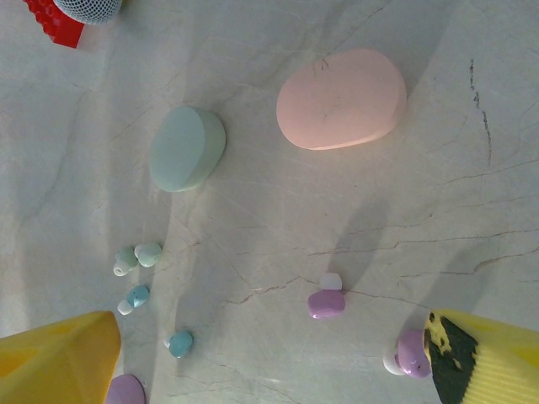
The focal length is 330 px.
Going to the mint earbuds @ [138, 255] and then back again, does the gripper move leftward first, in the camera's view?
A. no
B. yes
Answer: B. yes
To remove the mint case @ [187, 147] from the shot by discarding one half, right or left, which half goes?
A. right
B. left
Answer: B. left
